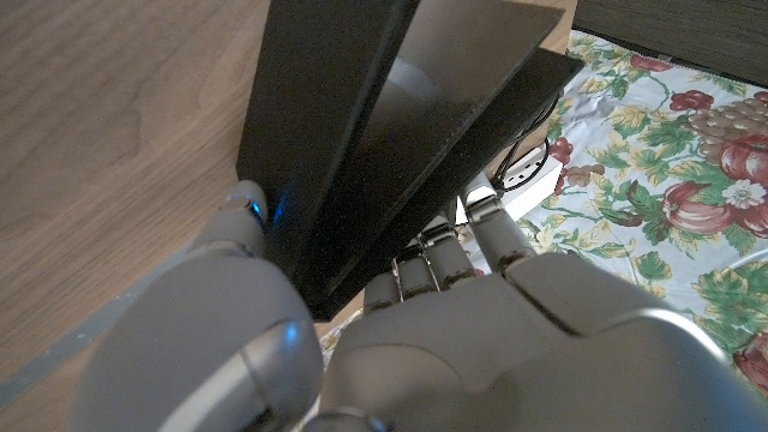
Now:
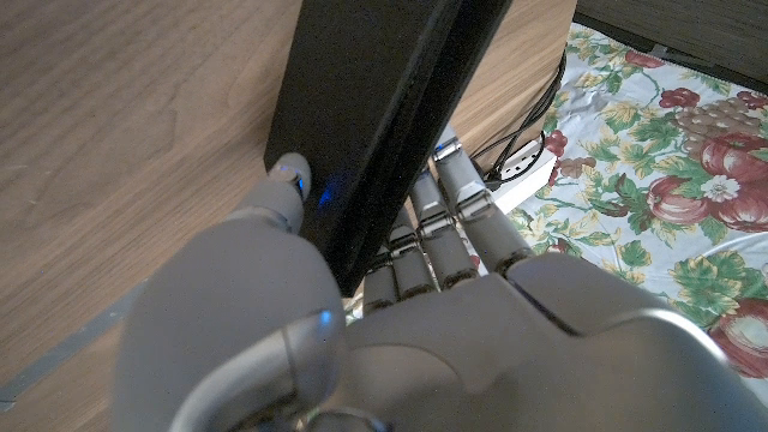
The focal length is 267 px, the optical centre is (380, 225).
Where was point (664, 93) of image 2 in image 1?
[674, 96]
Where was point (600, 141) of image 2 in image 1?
[608, 146]
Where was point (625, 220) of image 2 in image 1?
[640, 229]
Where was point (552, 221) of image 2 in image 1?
[560, 232]
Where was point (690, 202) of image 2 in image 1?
[711, 209]
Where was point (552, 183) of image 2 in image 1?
[559, 192]
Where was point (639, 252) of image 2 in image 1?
[657, 264]
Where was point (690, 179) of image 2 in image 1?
[709, 184]
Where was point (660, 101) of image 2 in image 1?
[671, 104]
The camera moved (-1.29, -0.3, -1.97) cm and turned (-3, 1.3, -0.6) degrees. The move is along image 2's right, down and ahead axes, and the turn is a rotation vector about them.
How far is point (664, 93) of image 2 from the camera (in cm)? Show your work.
In image 1: (674, 96)
Lens distortion: small, but non-square pixels can throw off triangulation
Estimated depth ~ 41.1 cm
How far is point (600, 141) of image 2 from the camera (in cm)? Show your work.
In image 1: (608, 146)
Lens distortion: small
With the camera's turn undone = (608, 146) rotated by (3, -1.3, 0.6) degrees = (602, 135)
Shift in y = 135 - 141 = -6 px, too small to triangulate
Estimated depth ~ 43.8 cm
